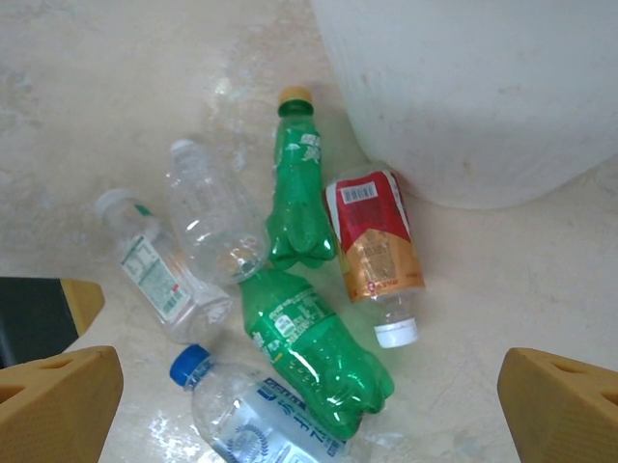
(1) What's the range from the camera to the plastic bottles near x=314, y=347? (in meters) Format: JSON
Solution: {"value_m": 0.261}
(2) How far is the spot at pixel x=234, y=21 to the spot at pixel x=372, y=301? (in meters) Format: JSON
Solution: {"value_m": 0.338}
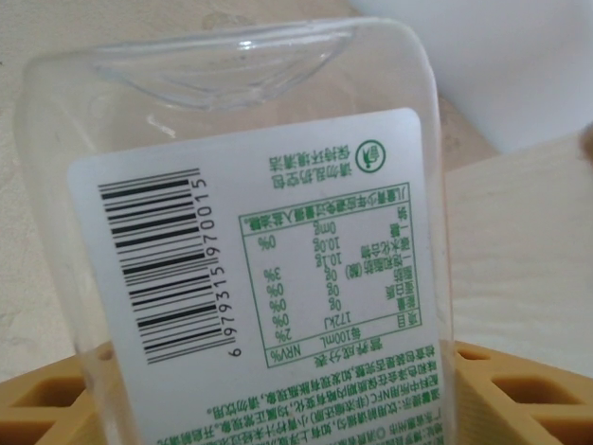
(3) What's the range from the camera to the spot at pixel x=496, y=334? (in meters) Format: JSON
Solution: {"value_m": 0.204}
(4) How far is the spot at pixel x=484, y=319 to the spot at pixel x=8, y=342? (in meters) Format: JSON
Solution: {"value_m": 0.262}
